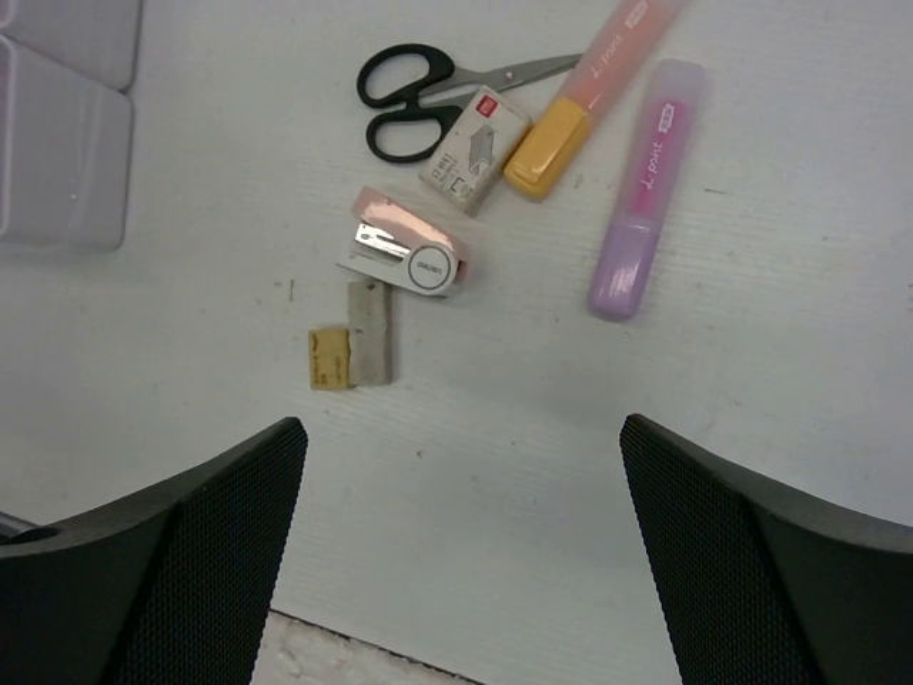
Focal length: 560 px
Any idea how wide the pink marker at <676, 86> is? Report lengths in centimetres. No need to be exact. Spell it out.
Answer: Two centimetres.
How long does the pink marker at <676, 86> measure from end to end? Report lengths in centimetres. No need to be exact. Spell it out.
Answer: Twelve centimetres.
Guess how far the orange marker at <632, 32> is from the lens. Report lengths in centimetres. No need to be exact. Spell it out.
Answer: Twenty-five centimetres.
